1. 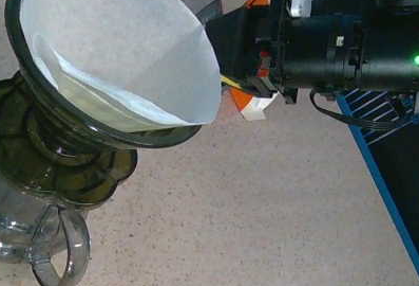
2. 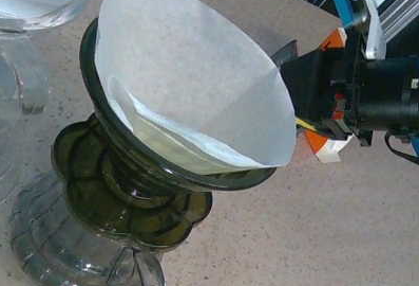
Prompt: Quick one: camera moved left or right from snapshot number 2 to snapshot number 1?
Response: Right

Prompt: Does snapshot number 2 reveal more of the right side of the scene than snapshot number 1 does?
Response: No

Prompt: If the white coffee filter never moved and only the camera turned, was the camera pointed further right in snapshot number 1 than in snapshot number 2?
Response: Yes

